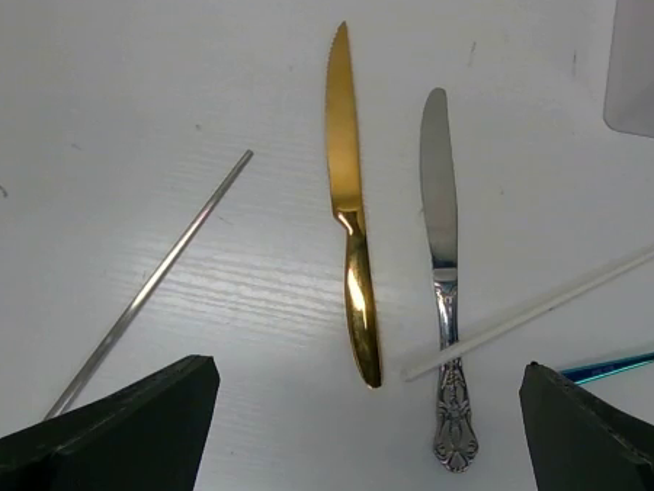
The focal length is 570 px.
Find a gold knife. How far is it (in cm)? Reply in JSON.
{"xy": [340, 93], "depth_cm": 33.9}
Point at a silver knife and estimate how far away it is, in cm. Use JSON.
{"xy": [454, 443], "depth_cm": 33.6}
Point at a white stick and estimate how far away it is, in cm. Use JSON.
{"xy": [609, 272], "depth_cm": 34.7}
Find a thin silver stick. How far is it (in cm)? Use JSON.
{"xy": [95, 359], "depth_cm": 32.5}
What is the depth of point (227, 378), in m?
0.331
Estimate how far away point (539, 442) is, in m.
0.131
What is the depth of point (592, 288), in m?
0.346
